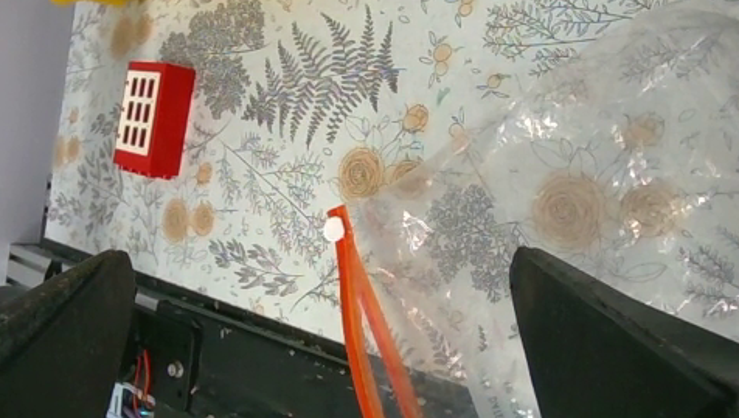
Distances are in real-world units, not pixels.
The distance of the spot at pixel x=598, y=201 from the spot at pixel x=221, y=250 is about 31.1 centimetres.
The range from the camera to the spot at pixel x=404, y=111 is 43.8 centimetres.
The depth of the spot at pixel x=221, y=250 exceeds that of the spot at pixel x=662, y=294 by 21.5 centimetres.
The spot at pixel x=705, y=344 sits 9.7 centimetres from the camera.
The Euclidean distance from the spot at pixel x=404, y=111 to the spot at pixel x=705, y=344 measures 35.1 centimetres.
